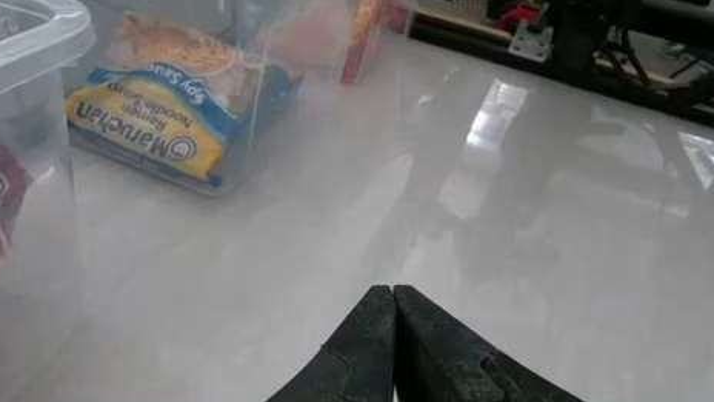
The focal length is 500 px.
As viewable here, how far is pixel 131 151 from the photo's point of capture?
34.3 cm

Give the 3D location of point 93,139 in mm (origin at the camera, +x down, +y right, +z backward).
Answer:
(-44, -188, -353)

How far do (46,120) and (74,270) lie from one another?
0.084 meters

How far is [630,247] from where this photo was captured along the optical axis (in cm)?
37.7

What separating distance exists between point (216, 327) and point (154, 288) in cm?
4.4

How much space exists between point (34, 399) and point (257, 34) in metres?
0.220

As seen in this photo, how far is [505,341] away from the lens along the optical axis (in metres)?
0.280

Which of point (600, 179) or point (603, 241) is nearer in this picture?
point (603, 241)

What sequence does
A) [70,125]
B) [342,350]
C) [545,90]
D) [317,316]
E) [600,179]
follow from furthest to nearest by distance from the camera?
[545,90]
[600,179]
[70,125]
[317,316]
[342,350]

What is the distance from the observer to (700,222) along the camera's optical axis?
1.393 feet

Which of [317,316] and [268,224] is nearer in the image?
[317,316]

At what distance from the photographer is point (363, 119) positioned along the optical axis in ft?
1.560

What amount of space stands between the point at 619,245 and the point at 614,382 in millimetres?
141

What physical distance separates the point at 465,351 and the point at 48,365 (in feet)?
0.723

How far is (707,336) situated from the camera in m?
0.310

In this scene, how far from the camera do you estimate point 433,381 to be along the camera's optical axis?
0.231ft

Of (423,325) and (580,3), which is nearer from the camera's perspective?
(423,325)

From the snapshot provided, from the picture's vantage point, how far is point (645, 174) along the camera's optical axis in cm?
47.8

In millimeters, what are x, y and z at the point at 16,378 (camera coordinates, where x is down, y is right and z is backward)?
(76, -146, -205)

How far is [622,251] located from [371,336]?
351 millimetres

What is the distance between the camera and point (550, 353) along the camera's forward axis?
0.278 metres

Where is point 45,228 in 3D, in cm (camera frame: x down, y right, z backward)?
(1.1, -12.7, -19.9)

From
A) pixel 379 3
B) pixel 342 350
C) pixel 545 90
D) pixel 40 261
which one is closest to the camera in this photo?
pixel 342 350
